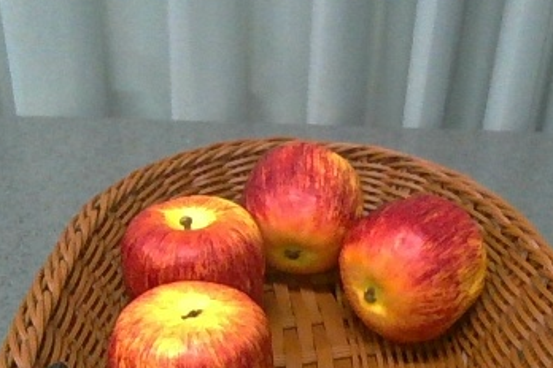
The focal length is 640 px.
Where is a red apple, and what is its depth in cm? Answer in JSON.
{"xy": [302, 189], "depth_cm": 34.3}
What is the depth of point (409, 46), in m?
0.636
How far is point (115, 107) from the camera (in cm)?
71.2
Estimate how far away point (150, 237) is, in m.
0.298
